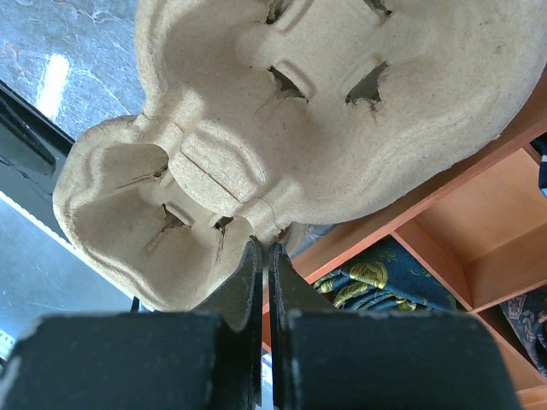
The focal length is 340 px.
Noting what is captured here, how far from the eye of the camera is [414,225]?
0.778ft

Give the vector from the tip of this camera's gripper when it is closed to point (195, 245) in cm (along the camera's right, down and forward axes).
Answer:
(-4.4, 0.3, 5.0)

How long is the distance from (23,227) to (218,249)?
0.361 metres

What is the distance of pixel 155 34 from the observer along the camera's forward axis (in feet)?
0.354

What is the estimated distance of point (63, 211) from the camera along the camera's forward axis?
6.53 inches

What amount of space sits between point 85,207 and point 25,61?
8.45 inches

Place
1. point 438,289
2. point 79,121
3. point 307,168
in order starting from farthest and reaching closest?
point 79,121
point 438,289
point 307,168

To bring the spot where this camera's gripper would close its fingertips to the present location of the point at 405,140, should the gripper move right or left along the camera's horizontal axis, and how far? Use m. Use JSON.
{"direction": "right", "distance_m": 0.045}

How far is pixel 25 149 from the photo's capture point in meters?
0.141

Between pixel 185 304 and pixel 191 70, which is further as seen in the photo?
pixel 185 304

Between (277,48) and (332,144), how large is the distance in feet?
0.144

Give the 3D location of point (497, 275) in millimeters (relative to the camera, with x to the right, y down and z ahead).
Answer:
(154, 48, 227)

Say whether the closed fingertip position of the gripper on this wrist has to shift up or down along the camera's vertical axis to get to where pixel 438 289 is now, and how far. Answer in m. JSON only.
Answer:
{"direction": "down", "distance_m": 0.034}

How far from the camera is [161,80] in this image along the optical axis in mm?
114

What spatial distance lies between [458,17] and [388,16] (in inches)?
0.98

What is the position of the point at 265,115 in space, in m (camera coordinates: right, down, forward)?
(-0.003, -0.035, 0.130)

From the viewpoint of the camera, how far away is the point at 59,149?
33.3cm

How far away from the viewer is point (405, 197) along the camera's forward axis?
216 mm

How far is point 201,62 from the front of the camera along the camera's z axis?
0.122 meters

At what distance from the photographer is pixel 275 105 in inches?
5.31

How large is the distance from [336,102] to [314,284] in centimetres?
15.6

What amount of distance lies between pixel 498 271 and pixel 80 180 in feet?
0.860

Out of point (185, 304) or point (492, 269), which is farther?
point (492, 269)

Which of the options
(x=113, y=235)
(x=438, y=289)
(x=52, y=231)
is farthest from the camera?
(x=52, y=231)

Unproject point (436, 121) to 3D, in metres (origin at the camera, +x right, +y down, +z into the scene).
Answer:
(0.051, -0.026, 0.103)

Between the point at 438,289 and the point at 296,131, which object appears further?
the point at 438,289

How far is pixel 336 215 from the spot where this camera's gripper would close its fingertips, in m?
0.039
